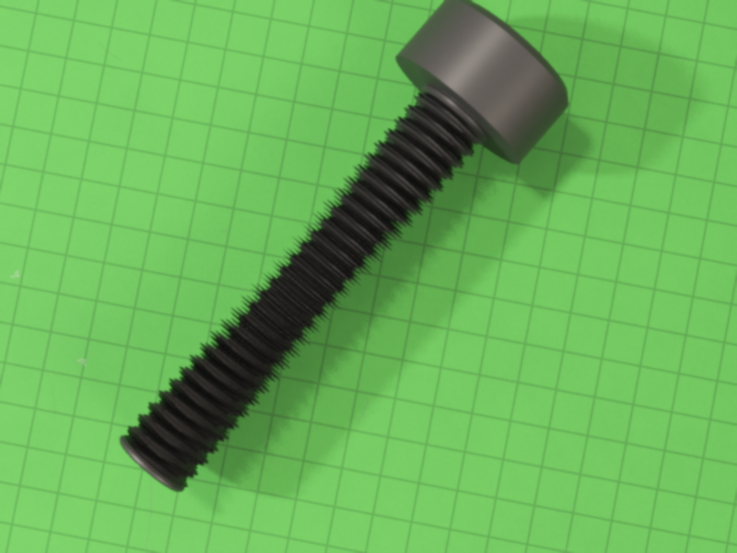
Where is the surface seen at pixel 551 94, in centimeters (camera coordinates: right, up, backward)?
(4.1, 4.1, -32.9)

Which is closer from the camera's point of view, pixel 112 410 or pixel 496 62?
pixel 496 62

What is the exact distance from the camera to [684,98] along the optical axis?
36.1 centimetres

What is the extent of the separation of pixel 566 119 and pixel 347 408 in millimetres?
89

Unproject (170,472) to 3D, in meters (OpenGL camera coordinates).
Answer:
(-0.045, -0.044, -0.333)

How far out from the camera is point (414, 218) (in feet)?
1.180

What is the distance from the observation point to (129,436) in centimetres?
33.9

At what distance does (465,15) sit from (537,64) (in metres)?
0.019

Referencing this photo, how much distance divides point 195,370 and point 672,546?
12.3 centimetres

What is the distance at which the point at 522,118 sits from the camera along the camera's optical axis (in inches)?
12.90

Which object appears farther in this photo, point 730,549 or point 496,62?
point 730,549

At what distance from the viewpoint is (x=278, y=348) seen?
1.099ft

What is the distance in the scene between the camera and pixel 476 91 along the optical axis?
1.059 ft

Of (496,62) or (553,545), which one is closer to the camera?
(496,62)

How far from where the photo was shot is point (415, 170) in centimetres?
33.4

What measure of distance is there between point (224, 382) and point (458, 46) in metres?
0.091

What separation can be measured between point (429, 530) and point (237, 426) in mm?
55

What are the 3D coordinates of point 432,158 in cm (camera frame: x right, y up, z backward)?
(1.5, 2.7, -33.4)

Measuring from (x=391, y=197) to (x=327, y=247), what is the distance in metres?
0.018

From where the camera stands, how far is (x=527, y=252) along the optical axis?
1.179 feet

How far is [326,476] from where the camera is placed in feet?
1.172
